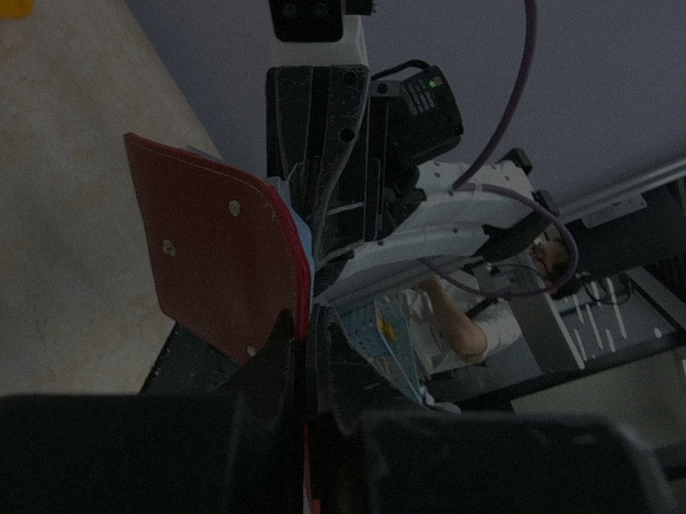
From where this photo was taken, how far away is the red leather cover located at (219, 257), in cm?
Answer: 16.5 cm.
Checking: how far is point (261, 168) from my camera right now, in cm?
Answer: Around 80.5 cm.
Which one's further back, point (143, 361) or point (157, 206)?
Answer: Point (143, 361) is the farther one.
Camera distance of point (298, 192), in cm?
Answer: Its depth is about 23.1 cm.
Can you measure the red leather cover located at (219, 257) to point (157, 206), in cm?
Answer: It's about 3.4 cm.
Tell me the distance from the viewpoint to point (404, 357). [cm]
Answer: 103.4 cm, roughly.
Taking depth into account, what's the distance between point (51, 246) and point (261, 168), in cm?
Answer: Looks like 50.0 cm.
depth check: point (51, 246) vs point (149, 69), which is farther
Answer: Point (149, 69) is the more distant one.
